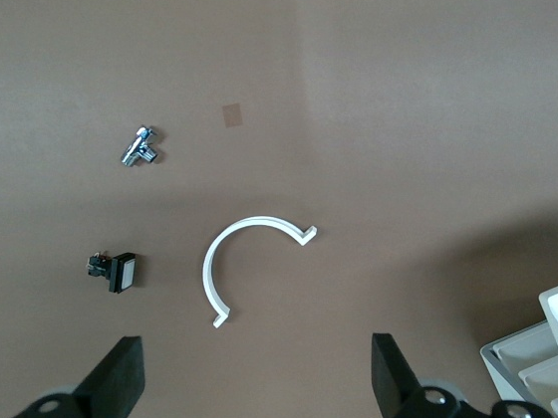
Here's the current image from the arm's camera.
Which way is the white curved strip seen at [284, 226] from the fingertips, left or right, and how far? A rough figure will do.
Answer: right 0.01 m
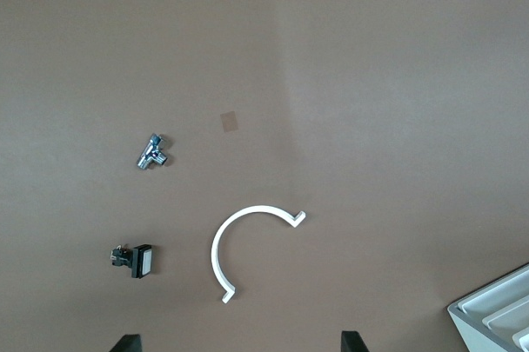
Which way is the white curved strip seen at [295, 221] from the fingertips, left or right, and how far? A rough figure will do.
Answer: right 0.06 m
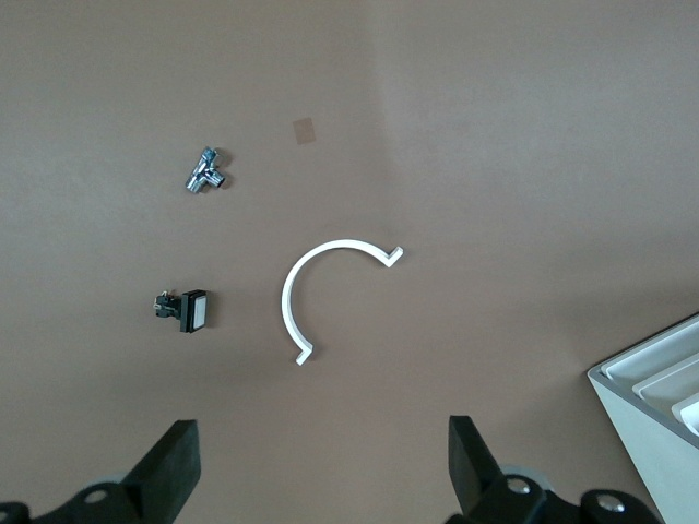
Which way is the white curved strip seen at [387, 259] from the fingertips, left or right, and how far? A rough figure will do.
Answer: right 0.05 m
